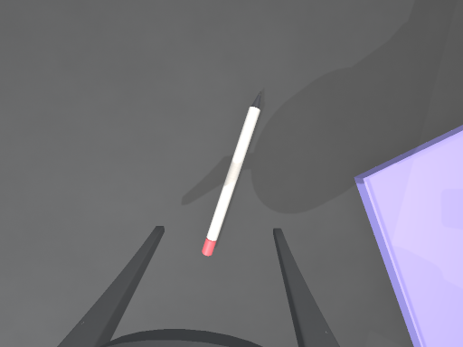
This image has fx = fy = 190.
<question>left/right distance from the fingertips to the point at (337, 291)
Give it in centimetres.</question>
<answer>Close to 11.6 centimetres to the right.</answer>
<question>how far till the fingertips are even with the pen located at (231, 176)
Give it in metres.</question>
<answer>0.030 metres ahead.</answer>
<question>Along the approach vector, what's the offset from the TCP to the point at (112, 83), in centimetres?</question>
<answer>5.0 centimetres ahead.</answer>
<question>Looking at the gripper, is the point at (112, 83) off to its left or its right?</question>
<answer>My answer: left.</answer>
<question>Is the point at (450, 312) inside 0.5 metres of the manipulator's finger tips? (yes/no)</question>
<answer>yes</answer>
